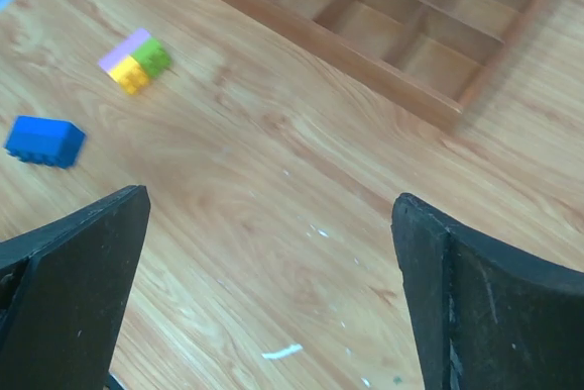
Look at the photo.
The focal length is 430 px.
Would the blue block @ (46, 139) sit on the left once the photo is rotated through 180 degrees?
no
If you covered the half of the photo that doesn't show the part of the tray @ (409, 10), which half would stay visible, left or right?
right
